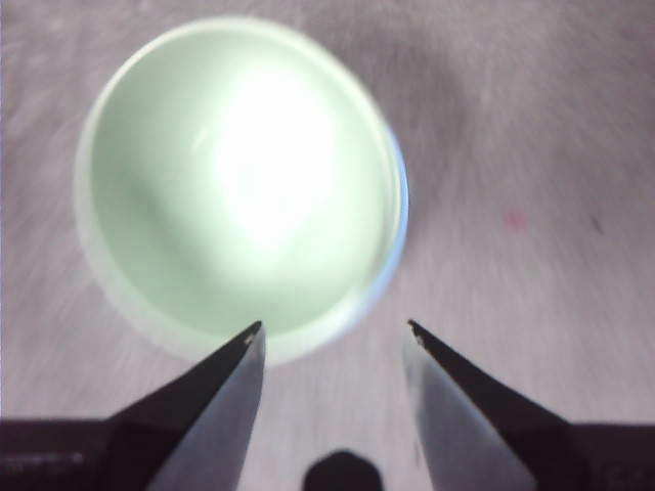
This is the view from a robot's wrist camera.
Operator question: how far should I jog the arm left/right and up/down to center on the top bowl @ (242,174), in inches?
left 2.0 inches, then up 0.6 inches

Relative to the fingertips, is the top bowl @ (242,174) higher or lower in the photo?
higher

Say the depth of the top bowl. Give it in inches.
10.0 inches

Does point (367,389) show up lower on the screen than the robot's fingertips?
yes

